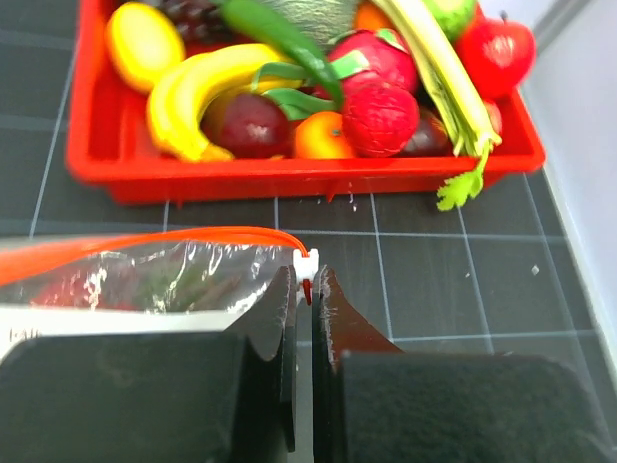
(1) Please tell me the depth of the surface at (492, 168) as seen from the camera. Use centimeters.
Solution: 37.2 centimeters or so.
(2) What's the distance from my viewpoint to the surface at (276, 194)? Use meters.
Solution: 0.386 meters from the camera.
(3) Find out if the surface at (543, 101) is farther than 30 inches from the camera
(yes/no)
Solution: No
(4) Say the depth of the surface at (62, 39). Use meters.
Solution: The camera is 0.424 meters from the surface at (62, 39).
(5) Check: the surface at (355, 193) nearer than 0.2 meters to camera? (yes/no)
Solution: No
